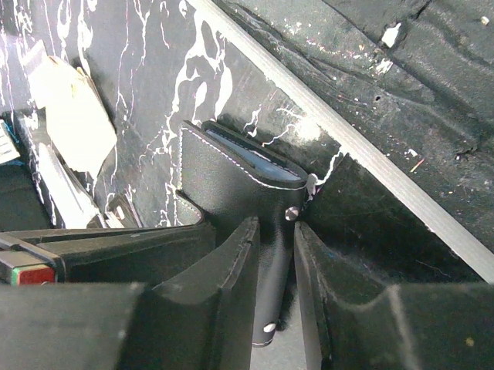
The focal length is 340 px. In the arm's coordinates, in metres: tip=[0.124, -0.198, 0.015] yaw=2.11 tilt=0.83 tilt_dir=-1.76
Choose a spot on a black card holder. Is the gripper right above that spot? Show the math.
Black card holder: pixel (241, 181)
Where the gripper would land: (276, 227)
Gap right in the image: about -0.014 m
Gap up in the image: about 0.021 m
Image right, in the arm's axes = (cos(yaw), sin(yaw)) = (cos(2.11), sin(2.11)) = (-0.513, 0.858)
Image up, in the arm's axes = (-sin(yaw), cos(yaw)) = (-0.858, -0.513)
Move = gap right * image right + gap up * image up = -0.014 * (-0.513, 0.858) + 0.021 * (-0.858, -0.513) = (-0.011, -0.023) m
Goal = tip + move = (0.124, -0.198) + (-0.011, -0.023) = (0.113, -0.221) m
Distance to move = sqrt((-0.011)^2 + (-0.023)^2) = 0.025 m
Lined up (within 0.02 m)? 0.025 >= 0.02, so no
